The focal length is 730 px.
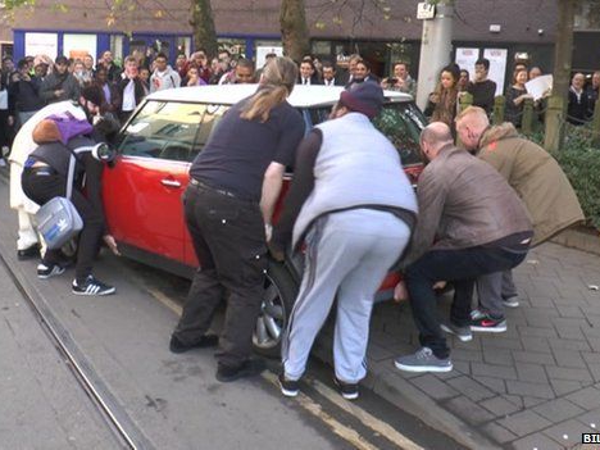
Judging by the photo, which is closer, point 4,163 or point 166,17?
point 4,163

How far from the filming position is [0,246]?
276 inches

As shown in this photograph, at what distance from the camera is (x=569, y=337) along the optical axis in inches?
199

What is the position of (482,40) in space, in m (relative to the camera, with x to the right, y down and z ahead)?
(5.09, -5.15, 20.64)

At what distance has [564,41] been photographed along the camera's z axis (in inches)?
399

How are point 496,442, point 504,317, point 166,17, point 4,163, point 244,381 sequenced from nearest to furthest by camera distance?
point 496,442
point 244,381
point 504,317
point 4,163
point 166,17

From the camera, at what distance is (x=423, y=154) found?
15.9ft

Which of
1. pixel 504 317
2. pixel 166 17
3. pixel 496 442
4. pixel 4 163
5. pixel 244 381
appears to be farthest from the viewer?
pixel 166 17

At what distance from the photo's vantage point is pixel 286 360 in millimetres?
4184

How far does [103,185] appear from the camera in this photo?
5971mm

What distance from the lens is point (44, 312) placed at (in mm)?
5331

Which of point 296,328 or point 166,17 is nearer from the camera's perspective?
point 296,328

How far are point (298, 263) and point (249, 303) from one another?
37 centimetres

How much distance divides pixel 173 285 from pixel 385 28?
1721 cm

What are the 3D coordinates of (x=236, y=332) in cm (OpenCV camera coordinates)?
(-37, 63, 426)

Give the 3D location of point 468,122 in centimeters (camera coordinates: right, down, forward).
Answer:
(112, -68, 490)

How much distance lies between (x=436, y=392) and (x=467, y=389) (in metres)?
0.19

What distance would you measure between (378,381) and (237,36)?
68.9 ft

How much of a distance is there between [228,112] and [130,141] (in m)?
1.82

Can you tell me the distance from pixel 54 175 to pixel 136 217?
2.54ft

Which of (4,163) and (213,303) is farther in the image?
(4,163)

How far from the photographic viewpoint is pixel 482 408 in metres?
4.00

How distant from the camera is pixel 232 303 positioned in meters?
4.28
